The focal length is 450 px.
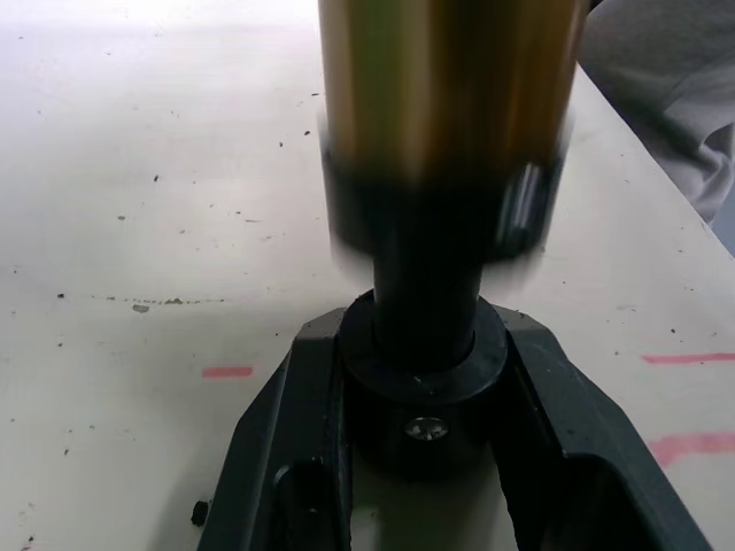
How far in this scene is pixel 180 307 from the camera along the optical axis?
0.116 m

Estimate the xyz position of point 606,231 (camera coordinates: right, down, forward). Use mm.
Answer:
(73, -13, 136)

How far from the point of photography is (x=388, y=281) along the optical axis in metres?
0.064

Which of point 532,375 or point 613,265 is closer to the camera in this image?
point 532,375

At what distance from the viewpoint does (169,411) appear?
9.6cm

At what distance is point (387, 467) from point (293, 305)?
50 millimetres

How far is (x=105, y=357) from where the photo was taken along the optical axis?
10.5cm

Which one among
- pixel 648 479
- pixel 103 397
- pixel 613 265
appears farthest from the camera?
pixel 613 265

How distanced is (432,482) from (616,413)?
0.121ft

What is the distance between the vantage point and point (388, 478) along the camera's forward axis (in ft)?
0.280

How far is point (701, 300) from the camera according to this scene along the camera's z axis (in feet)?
0.382

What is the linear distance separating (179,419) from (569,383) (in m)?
0.076

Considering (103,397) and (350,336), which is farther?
(103,397)

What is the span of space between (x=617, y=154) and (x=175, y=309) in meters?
0.162

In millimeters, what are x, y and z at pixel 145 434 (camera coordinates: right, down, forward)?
(-46, 33, 92)

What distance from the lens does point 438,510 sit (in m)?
0.083

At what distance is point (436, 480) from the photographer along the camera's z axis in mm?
84

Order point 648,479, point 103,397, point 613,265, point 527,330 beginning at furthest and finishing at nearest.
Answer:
point 613,265 > point 103,397 > point 527,330 > point 648,479

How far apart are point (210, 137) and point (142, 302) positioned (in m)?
0.081

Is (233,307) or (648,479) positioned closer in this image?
(648,479)

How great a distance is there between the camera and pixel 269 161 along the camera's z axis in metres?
0.161

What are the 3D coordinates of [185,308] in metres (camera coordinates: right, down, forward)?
(-0.047, 0.009, 0.115)
